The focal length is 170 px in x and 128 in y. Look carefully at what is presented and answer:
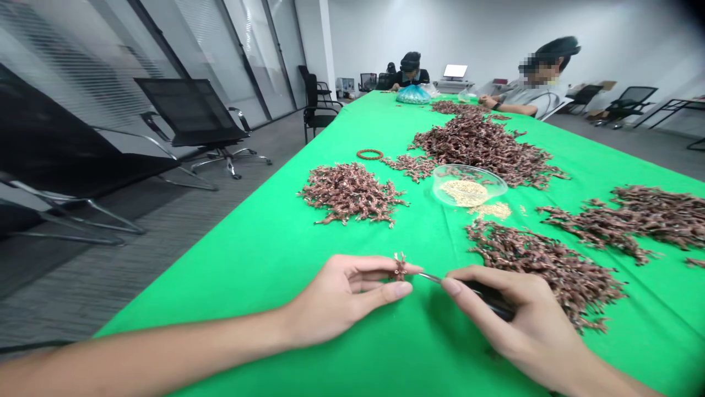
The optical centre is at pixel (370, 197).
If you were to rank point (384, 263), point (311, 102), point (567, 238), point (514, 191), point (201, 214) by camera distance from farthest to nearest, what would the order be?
point (311, 102)
point (201, 214)
point (514, 191)
point (567, 238)
point (384, 263)

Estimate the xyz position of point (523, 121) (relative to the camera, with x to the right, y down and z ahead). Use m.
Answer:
(0.899, -0.594, 1.026)

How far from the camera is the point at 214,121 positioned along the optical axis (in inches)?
73.28

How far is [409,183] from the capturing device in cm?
42.5

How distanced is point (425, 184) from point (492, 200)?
153 mm

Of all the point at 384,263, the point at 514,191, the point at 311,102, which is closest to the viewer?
the point at 384,263

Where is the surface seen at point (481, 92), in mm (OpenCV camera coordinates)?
(3253, -4126, 5131)

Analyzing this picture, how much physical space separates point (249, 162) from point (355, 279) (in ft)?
6.73

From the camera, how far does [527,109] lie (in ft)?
3.80

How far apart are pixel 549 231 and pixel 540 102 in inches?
55.79

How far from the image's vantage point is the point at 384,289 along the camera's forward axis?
0.17m

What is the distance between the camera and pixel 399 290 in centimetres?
17.2

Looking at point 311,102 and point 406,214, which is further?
point 311,102

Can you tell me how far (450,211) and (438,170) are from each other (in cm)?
18.7

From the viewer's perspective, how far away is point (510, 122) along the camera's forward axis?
1003mm

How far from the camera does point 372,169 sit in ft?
1.55

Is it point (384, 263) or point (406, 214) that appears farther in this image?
point (406, 214)

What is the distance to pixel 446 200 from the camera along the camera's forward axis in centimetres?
37.7

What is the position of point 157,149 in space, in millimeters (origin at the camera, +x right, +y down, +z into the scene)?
(-1297, -389, 1051)

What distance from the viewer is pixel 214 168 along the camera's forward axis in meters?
1.65

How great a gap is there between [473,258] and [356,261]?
0.19m

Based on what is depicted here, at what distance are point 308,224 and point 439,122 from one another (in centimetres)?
103.4

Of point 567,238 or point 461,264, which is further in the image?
point 567,238
